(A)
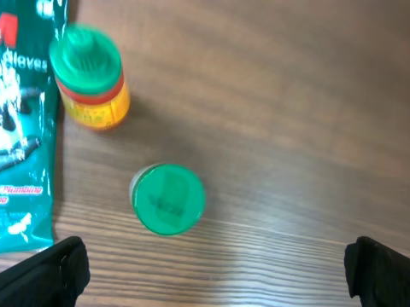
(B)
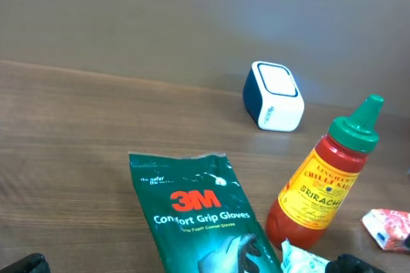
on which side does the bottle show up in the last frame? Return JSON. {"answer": "right"}
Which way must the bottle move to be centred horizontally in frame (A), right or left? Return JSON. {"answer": "right"}
